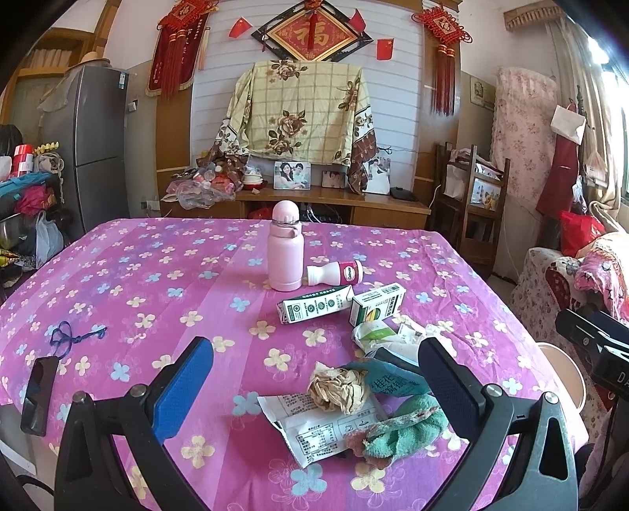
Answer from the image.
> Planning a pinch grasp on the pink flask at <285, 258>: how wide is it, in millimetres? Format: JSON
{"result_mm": 64}
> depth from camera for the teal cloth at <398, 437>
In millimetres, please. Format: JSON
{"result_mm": 186}
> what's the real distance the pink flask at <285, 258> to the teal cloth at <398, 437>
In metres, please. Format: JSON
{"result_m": 0.335}
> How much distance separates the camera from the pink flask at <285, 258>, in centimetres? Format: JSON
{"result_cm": 42.9}
